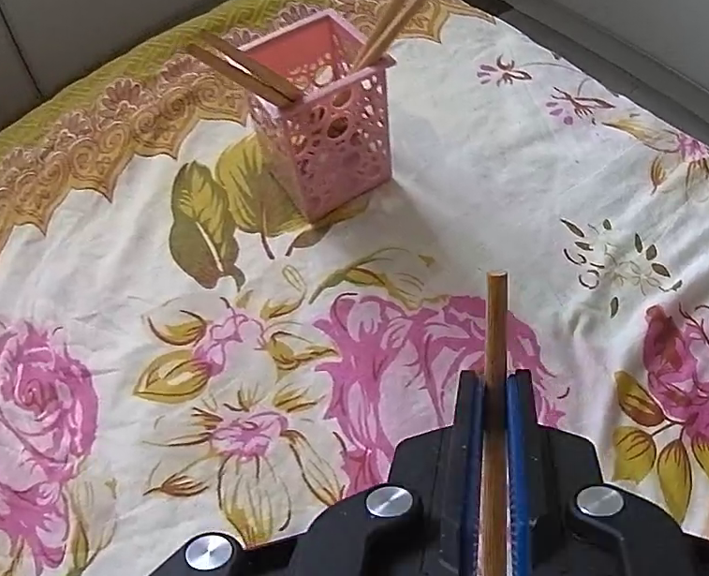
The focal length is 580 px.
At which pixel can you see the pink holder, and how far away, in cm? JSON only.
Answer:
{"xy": [332, 133], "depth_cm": 33.7}

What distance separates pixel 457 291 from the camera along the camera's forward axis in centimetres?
34.2

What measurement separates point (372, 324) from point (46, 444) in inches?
8.90

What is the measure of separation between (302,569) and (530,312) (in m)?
0.279

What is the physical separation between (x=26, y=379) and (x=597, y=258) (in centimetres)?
38.7

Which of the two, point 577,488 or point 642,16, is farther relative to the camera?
point 642,16

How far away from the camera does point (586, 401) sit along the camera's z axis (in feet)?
0.952

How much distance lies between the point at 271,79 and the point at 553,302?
7.98 inches

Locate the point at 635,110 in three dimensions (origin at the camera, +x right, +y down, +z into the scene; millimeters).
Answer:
(221, -144, 408)

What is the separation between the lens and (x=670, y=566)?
0.199 ft

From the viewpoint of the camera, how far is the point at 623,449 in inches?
10.75

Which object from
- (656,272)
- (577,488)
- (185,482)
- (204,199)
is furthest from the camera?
(204,199)

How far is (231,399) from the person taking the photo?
1.067 ft

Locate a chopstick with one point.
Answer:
(495, 330)

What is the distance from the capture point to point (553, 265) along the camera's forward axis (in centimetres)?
34.1

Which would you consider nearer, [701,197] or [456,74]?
[701,197]

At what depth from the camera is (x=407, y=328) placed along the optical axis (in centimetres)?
33.5

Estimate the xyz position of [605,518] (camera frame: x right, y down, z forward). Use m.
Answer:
(0.033, 0.033, 0.071)

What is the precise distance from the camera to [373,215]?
38.1 centimetres
